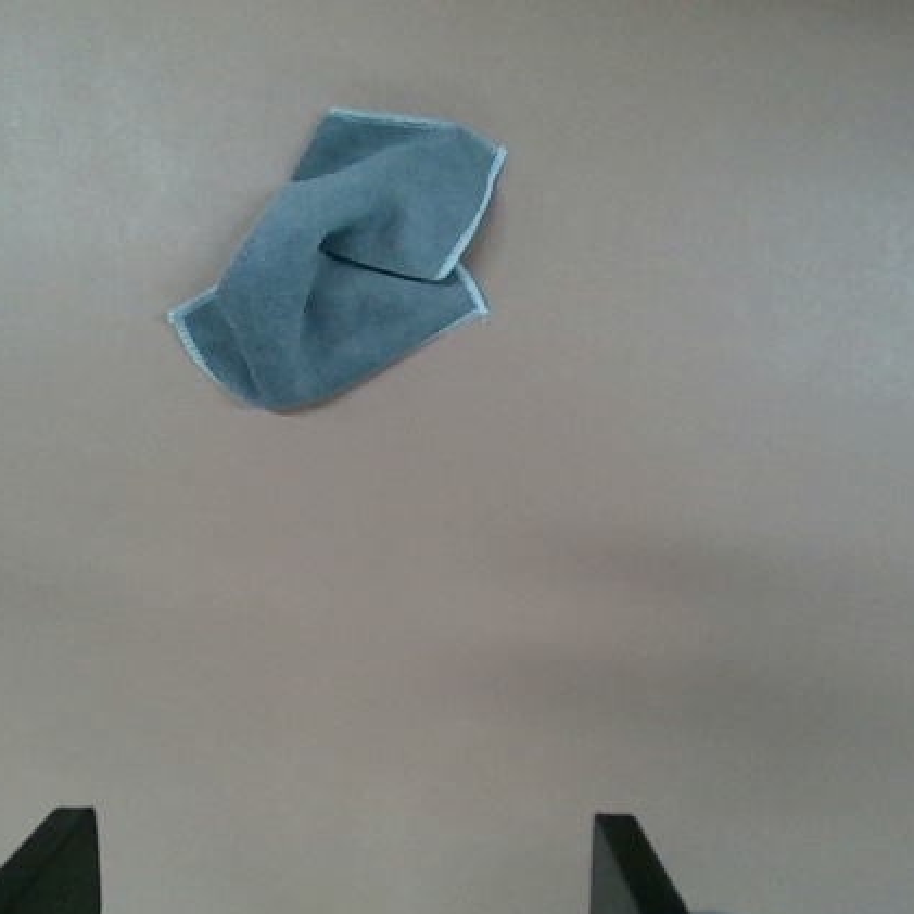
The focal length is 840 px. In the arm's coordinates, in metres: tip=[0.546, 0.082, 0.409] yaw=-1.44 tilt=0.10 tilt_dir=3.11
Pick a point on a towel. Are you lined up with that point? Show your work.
Towel: at (348, 276)
Going straight down, the gripper lands at: (396, 484)
Gap right in the picture ≈ -0.027 m
Gap up in the picture ≈ 0.134 m
Picture right, in the arm's axes = (cos(yaw), sin(yaw)) = (cos(-1.44), sin(-1.44)) = (0.130, -0.991)
Picture up, in the arm's axes = (-sin(yaw), cos(yaw)) = (0.991, 0.130)
Move = gap right × picture right + gap up × picture up = -0.027 × (0.130, -0.991) + 0.134 × (0.991, 0.130) = (0.129, 0.044) m
New position = tip + move = (0.546, 0.082) + (0.129, 0.044) = (0.675, 0.126) m
Length of the move = √(0.129² + 0.044²) = 0.136 m
Lined up (within 0.02 m)? 0.136 ≥ 0.02, so no
